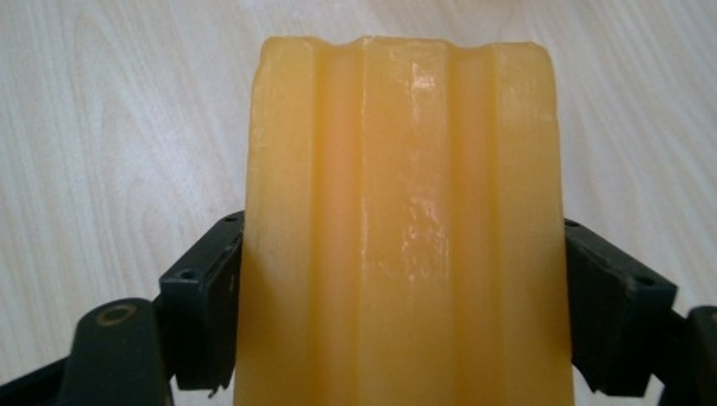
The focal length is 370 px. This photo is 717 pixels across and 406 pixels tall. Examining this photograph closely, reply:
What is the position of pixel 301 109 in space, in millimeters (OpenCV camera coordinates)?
(-12, -21, 82)

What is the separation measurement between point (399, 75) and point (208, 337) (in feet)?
0.220

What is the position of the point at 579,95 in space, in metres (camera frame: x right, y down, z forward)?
(0.100, -0.049, 0.165)

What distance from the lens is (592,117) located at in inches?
6.42

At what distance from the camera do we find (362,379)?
0.240ft

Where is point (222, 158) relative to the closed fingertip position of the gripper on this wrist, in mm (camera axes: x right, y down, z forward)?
(-66, -28, 43)

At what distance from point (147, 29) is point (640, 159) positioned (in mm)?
227

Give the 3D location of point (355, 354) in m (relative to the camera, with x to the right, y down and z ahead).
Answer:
(0.000, 0.030, 0.074)

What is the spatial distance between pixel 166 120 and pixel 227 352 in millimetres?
120

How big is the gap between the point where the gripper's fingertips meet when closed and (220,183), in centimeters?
8.0

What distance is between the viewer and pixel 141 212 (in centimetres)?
15.1

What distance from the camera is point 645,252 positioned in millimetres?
154

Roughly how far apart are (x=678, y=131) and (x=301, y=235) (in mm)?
182

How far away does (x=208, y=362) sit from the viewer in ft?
0.225

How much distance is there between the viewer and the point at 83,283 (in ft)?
0.478

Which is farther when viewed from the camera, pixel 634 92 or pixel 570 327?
pixel 634 92

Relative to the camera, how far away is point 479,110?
83 mm

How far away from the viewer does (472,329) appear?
0.249 ft

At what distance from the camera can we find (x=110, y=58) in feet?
0.530

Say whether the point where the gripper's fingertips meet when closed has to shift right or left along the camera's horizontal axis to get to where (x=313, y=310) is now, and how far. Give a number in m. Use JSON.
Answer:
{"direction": "left", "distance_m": 0.018}

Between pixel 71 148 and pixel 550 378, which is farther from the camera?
pixel 71 148

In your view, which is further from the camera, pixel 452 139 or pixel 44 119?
pixel 44 119

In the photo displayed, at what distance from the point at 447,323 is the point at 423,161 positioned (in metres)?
0.035

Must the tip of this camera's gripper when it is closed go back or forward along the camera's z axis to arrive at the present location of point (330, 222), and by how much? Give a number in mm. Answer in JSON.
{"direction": "back", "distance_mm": 33}

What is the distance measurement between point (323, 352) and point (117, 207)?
122 millimetres
